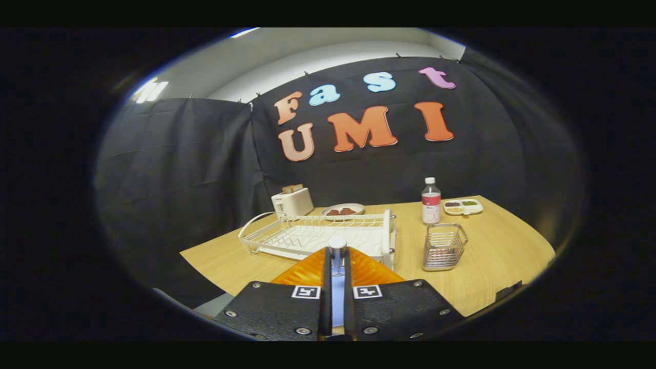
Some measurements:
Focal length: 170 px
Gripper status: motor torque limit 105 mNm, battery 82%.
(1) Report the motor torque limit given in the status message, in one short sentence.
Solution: The motor torque limit is 105 mNm.
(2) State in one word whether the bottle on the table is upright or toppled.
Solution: Upright
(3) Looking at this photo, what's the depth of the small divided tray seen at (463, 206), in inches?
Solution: 19.7
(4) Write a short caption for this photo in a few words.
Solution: Robot gripper facing a kitchen-themed tabletop
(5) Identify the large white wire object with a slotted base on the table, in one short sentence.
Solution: It is a dish drying rack.
